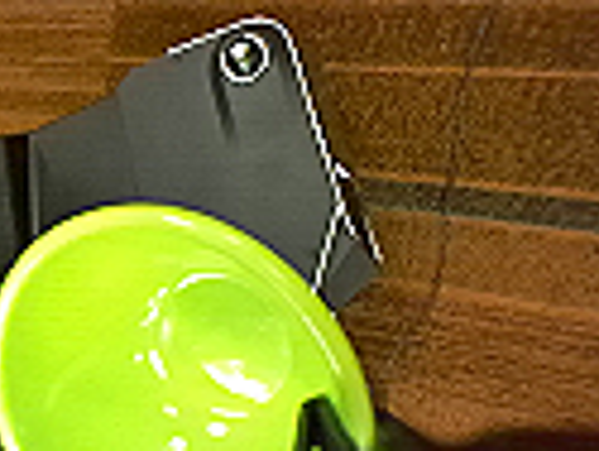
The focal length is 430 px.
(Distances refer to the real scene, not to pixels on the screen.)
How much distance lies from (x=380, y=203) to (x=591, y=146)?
0.32m

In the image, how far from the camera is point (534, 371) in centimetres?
68.1

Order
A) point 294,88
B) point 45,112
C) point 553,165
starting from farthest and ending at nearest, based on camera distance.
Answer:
point 45,112 > point 553,165 > point 294,88

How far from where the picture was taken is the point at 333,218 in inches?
17.66

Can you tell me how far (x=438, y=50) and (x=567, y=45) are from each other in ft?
0.60

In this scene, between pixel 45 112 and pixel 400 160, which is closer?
pixel 400 160

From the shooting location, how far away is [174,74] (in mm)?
484

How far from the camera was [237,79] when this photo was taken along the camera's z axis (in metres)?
0.47

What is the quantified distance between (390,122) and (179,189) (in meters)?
0.39

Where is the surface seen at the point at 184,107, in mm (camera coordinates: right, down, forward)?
(-131, -134, 486)

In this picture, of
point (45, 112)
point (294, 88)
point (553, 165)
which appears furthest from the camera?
point (45, 112)

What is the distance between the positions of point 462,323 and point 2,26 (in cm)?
110.0

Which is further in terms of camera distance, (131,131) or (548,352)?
(548,352)

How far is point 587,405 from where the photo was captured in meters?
0.67

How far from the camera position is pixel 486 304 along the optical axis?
69.4 cm

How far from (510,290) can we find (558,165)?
202mm

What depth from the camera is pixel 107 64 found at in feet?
2.78

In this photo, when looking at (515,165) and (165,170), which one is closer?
(165,170)

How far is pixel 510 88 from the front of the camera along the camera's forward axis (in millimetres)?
686

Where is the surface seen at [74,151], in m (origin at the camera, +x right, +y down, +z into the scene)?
(-0.304, -0.101, 0.569)

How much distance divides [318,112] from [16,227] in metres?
0.42

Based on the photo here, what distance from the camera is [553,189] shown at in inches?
26.57

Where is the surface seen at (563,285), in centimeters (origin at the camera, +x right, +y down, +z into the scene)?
(39.6, 9.1, 67.4)
